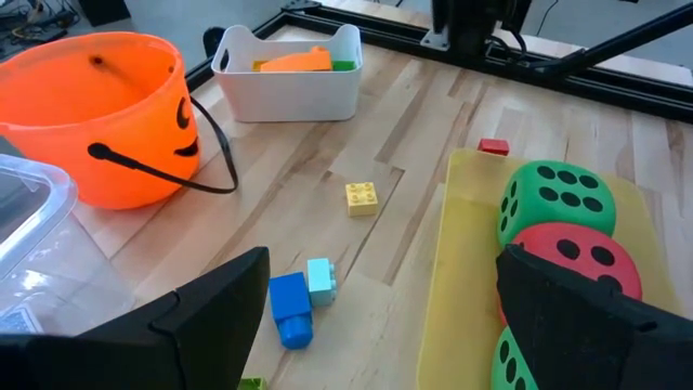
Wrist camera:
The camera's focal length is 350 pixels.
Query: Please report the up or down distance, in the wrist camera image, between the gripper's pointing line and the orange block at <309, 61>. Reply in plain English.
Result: Around 6.8 centimeters up, I think.
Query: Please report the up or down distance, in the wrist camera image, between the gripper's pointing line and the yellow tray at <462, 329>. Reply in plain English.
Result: Around 16.3 centimeters down, I think.
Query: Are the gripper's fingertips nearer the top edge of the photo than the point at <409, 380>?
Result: Yes.
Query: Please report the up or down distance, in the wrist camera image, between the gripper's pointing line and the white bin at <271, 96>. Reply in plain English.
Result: Around 2.3 centimeters up, I think.
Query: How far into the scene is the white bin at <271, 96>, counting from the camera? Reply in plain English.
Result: Roughly 46.6 centimeters.
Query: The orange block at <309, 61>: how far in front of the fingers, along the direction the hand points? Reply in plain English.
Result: I'd say 41.6 centimeters.
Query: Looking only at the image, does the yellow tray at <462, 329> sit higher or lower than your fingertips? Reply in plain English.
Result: The yellow tray at <462, 329> is lower in the image.
